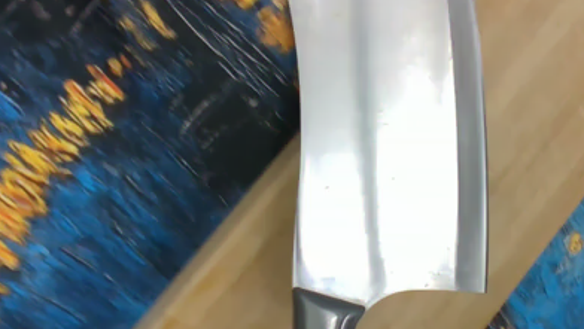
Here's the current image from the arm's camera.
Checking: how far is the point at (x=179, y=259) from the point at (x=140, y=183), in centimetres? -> 4.6 cm
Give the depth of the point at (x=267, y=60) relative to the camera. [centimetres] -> 31.5 cm
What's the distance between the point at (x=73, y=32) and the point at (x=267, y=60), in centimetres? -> 8.7 cm
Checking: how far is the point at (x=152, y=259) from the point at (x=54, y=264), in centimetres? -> 4.4 cm
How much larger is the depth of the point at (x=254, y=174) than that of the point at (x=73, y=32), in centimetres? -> 6.8 cm
